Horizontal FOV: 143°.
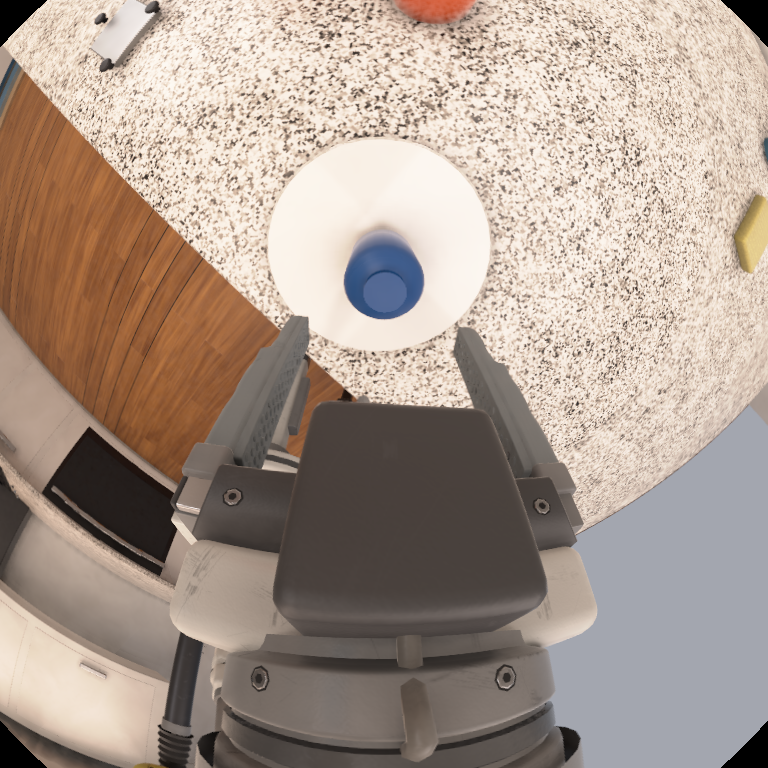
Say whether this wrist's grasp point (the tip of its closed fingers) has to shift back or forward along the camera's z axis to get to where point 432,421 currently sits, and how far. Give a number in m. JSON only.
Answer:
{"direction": "back", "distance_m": 0.118}

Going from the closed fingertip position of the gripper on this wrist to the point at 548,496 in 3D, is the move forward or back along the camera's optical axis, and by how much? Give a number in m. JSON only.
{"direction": "back", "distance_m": 0.105}

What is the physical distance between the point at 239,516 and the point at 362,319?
1.103 feet

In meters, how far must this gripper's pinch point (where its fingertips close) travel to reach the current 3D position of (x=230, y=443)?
0.11

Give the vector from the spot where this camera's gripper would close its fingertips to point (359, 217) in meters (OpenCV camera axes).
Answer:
(-0.026, -0.153, 0.133)

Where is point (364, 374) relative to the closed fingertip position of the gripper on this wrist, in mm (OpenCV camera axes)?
(-27, 14, 271)

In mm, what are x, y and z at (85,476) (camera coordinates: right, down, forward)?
(-2223, 689, 1444)

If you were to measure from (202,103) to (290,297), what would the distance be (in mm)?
290

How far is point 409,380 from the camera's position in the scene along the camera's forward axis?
0.44 m

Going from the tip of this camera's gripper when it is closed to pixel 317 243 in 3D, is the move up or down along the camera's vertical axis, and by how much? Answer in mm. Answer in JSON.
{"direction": "up", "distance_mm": 130}

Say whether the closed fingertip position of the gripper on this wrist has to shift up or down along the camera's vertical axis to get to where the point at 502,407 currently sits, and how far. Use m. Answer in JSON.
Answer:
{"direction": "down", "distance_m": 0.036}

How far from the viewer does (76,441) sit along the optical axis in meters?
1.50

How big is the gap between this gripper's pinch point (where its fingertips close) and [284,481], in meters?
0.12

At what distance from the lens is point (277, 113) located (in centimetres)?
23.5

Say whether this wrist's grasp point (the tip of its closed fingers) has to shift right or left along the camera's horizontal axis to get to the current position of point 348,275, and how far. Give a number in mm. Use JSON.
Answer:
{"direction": "left", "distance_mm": 29}

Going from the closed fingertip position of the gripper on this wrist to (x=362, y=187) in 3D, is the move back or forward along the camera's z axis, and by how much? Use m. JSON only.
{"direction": "forward", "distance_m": 0.115}

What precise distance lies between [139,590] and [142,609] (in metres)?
0.18

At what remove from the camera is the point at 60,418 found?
1434mm

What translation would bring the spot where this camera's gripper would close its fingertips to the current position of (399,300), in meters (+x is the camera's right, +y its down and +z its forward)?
(0.013, -0.039, 0.072)

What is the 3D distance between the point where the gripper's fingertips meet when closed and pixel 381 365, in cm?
26.3
